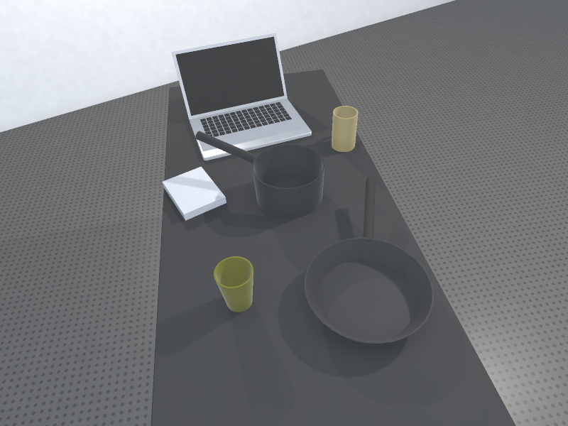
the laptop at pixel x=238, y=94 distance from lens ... 131 centimeters
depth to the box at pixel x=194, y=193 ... 102 centimeters
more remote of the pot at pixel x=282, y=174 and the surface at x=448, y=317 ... The pot at pixel x=282, y=174
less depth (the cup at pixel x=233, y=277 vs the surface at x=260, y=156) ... The cup at pixel x=233, y=277
